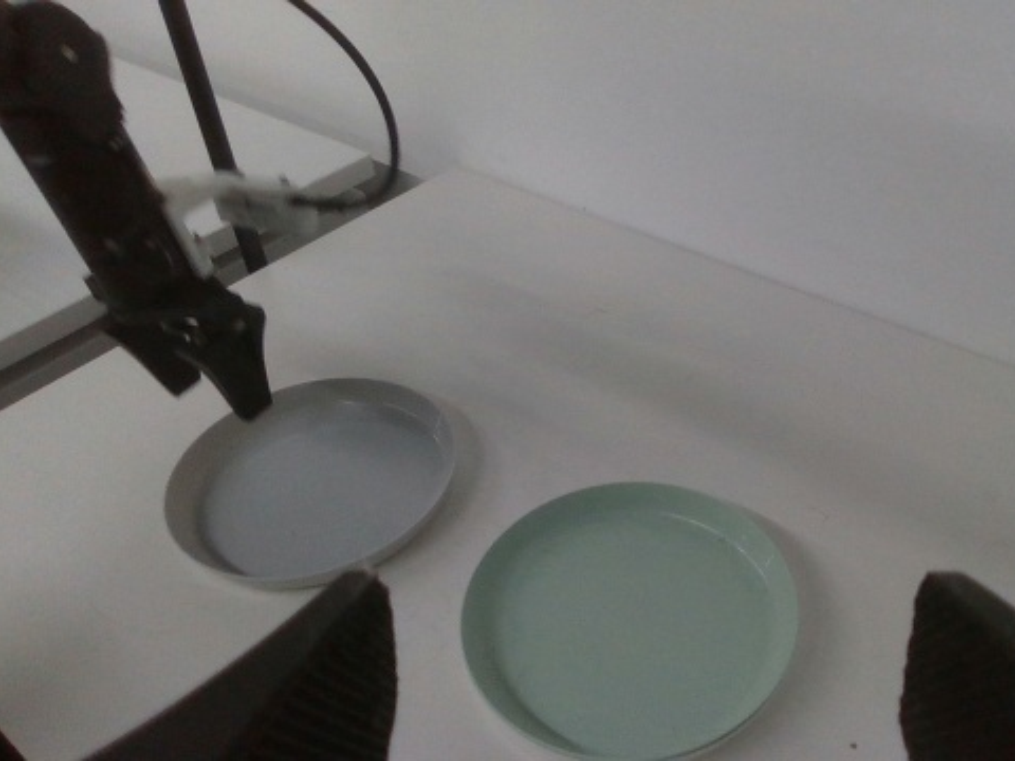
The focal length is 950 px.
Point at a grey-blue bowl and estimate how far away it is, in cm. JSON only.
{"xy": [318, 485], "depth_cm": 64.0}
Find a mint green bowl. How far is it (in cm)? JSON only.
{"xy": [629, 616], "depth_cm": 53.9}
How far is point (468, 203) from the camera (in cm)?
92.9
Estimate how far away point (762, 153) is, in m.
0.74
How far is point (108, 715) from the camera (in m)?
0.51
